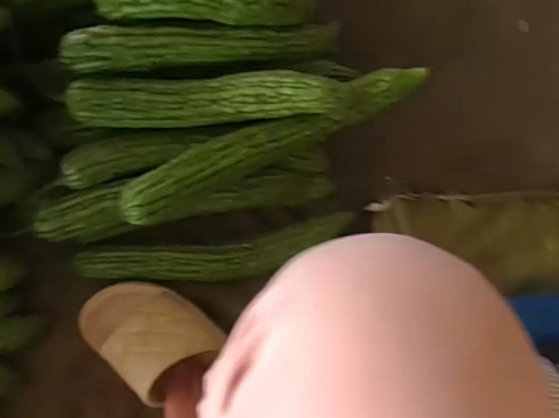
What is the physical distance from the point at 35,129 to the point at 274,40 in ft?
0.89

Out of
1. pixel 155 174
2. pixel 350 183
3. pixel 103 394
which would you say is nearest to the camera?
pixel 155 174

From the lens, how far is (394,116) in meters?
0.66

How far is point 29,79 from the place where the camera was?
55.5cm

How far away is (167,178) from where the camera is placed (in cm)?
47.7

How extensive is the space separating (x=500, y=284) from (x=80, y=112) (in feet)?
1.55

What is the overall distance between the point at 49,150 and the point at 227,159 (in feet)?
0.73

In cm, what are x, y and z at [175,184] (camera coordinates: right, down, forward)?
(-9.3, -2.1, 47.4)

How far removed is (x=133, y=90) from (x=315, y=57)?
7.14 inches

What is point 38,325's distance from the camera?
1.917 ft

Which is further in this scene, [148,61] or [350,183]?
[350,183]

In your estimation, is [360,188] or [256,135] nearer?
[256,135]

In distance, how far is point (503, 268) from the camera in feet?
1.88

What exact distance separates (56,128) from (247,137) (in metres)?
0.22

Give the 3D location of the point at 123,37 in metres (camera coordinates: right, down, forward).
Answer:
(-0.145, -0.157, 0.505)

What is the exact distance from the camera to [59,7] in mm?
529

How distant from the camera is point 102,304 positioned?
0.55 m

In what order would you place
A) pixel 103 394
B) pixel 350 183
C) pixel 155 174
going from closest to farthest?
pixel 155 174 → pixel 103 394 → pixel 350 183

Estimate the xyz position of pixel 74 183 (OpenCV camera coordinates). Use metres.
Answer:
(-0.210, -0.025, 0.540)

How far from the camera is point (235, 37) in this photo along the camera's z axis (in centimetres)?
50.8

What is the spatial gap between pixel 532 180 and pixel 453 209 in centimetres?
9.5

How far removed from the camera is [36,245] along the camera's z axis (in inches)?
23.05

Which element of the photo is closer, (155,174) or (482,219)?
(155,174)
